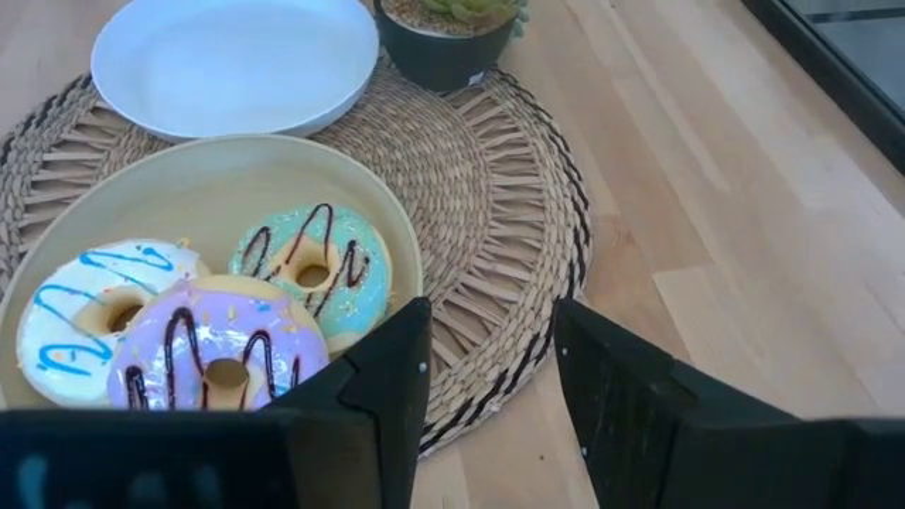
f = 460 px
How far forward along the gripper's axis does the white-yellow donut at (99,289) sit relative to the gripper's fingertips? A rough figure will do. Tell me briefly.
Still 4 inches.

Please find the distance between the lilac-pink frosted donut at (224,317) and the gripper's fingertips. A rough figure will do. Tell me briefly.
It measures 5 inches.

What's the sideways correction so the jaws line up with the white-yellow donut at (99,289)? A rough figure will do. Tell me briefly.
Around 7 inches left.

